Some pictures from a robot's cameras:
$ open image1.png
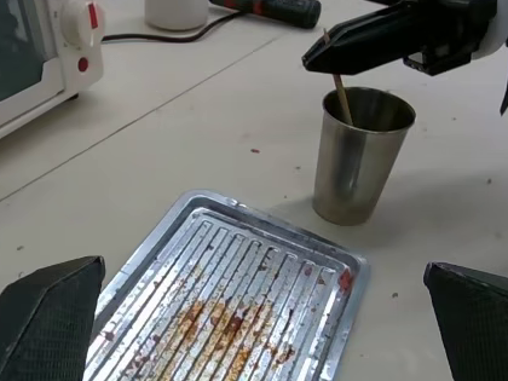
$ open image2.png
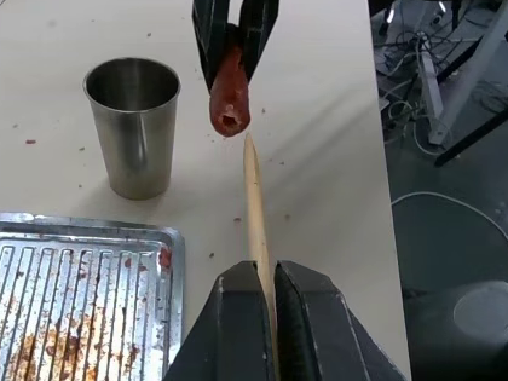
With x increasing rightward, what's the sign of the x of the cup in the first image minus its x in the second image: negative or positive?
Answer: positive
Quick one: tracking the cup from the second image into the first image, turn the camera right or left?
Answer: right
